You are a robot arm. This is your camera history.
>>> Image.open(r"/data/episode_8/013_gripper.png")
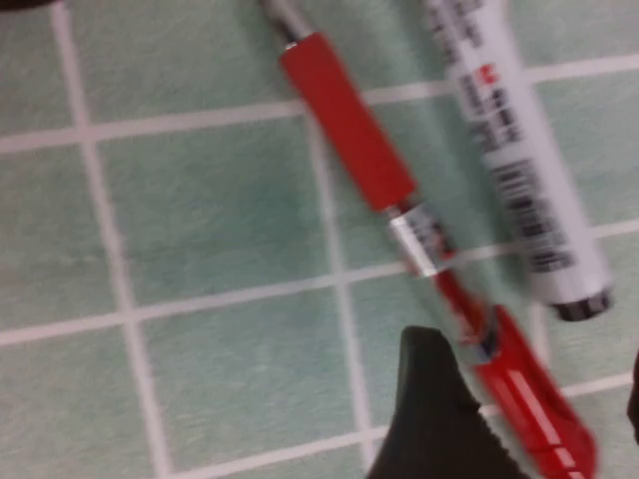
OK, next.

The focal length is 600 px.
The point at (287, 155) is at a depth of 0.127 m.
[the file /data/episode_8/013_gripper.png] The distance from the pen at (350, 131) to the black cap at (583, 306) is 0.061 m.
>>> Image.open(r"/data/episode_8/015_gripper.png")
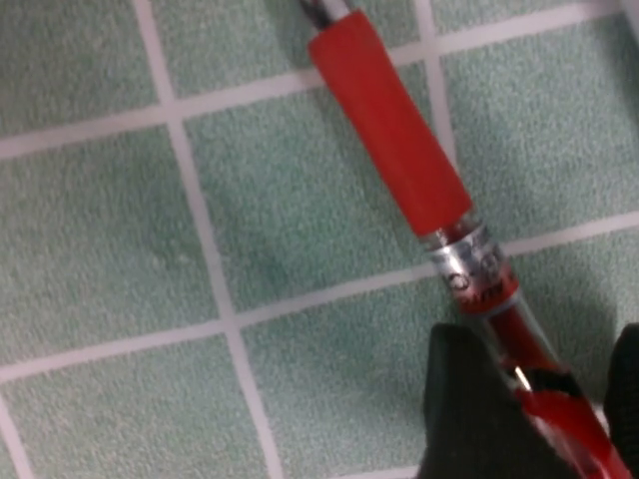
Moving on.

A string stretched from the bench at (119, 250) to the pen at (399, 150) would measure 0.051 m.
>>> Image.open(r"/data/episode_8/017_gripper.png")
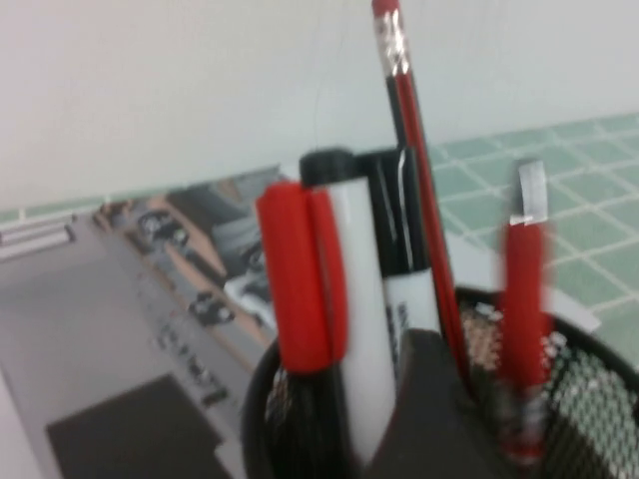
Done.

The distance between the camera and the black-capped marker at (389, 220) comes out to 0.133 m.
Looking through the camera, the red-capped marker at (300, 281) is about 0.122 m away.
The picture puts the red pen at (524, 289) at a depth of 0.144 m.
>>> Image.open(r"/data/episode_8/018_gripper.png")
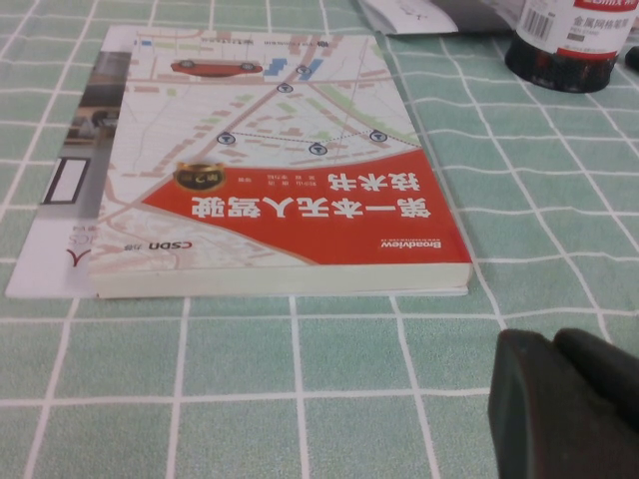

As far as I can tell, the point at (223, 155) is 0.336 m from the camera.
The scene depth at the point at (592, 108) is 0.448 m.
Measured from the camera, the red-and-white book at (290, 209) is 0.306 m away.
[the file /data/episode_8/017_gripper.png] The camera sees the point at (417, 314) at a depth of 0.138 m.
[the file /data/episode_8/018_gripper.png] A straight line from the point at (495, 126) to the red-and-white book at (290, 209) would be 0.187 m long.
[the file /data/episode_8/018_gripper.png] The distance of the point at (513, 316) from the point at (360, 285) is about 0.074 m.
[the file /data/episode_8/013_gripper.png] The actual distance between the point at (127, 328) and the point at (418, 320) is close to 0.063 m.
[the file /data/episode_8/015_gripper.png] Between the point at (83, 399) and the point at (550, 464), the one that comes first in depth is the point at (550, 464).
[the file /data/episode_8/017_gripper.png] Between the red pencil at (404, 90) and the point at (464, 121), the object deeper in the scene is the point at (464, 121).
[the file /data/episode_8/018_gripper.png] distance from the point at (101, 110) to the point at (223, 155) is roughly 0.107 m
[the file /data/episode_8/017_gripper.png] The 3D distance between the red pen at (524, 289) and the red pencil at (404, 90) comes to 0.055 m.
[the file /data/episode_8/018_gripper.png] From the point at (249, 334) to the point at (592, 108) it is 0.326 m.
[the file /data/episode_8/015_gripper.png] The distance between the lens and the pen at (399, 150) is 0.098 m.
